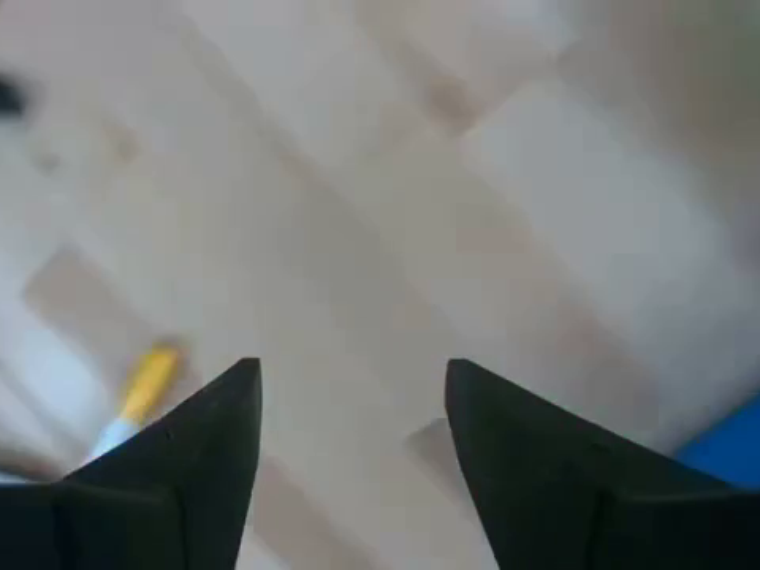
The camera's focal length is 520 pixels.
In the wrist camera image, the vertical offset of the yellow-capped marker located at <138, 398> from the gripper's pointing line is 63 mm down.
In the gripper's forward direction, the gap from the tips to the yellow-capped marker located at <138, 398> measures 88 mm.
The lateral shift required before the jaws line up with the yellow-capped marker located at <138, 398> is 80 mm to the left.
